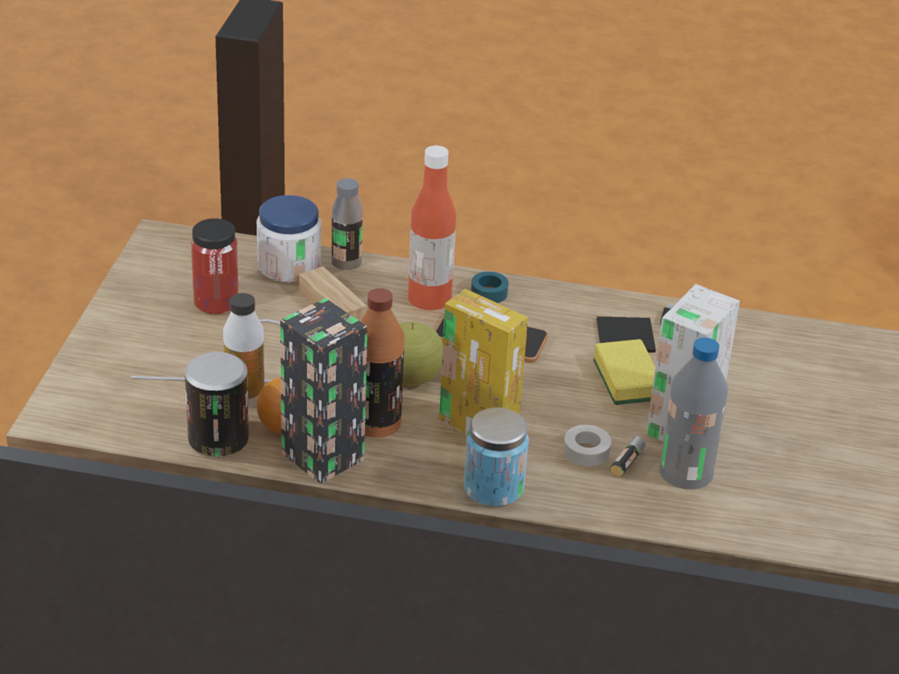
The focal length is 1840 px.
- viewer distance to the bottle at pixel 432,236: 2.42 meters
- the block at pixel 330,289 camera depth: 2.47 meters
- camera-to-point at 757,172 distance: 4.47 meters
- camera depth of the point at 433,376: 2.33 meters
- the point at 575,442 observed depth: 2.25 meters
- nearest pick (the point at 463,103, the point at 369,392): the point at 369,392
